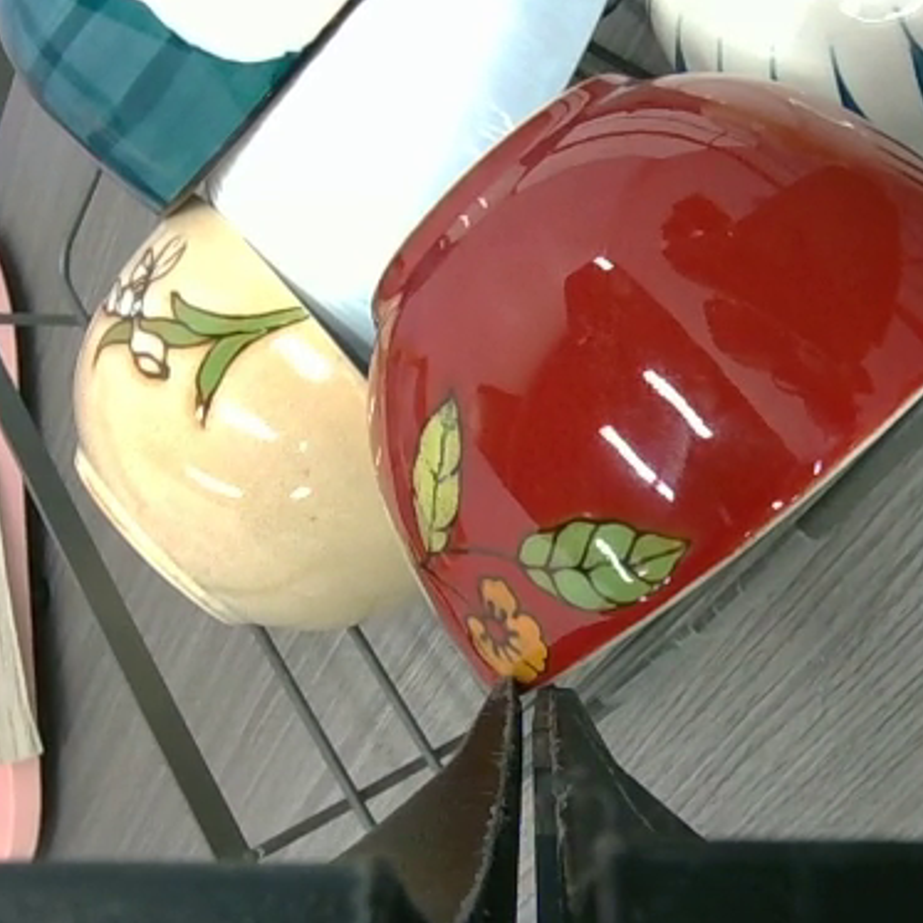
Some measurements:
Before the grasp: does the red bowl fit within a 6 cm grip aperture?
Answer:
No.
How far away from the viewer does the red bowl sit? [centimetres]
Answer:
Approx. 12.3 cm.
